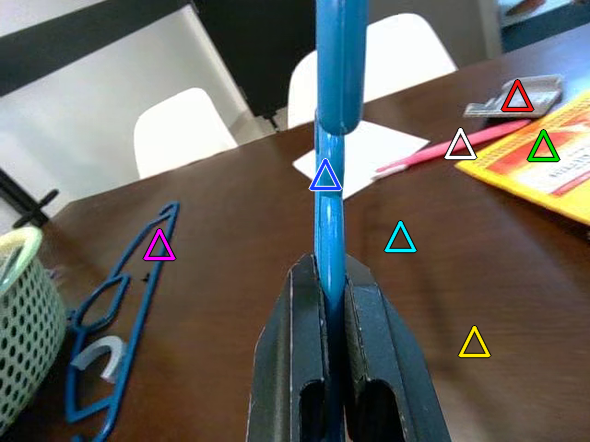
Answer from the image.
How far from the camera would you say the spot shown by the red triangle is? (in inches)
~13.8 inches
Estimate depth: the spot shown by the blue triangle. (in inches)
~3.4 inches
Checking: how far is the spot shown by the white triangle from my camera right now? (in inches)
~13.0 inches
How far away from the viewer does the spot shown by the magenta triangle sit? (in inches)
~18.9 inches
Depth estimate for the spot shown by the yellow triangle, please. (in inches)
~7.7 inches
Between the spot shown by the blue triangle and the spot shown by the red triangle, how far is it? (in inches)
~13.7 inches
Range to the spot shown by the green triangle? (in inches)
~10.7 inches
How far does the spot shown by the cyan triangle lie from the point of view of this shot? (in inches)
~11.1 inches
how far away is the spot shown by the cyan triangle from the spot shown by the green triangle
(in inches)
~4.8 inches
